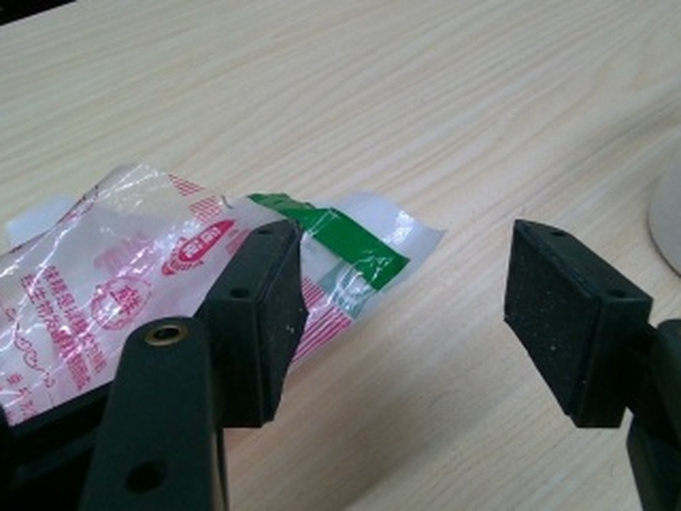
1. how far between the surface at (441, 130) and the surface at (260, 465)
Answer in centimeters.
~17.4 cm.
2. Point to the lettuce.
Not in this picture.
